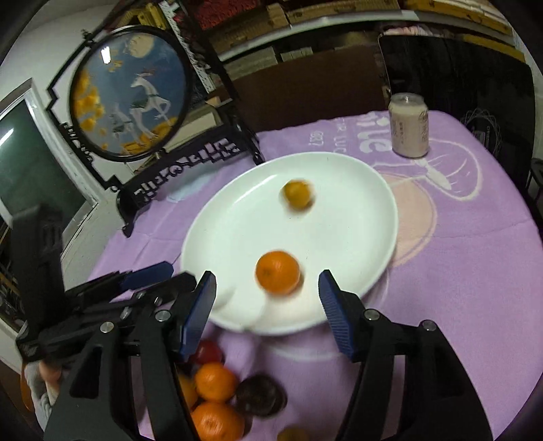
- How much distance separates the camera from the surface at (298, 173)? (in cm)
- The surface at (298, 173) sits about 30.3 cm away.
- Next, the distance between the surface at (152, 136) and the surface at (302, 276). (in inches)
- Close to 15.9 in.
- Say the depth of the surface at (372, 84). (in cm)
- About 70.8 cm from the camera.
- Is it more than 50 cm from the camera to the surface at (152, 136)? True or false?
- False.
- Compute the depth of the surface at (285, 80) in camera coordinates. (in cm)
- Looks like 84.6 cm.
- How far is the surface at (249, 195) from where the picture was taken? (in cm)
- 31.7 cm, roughly.
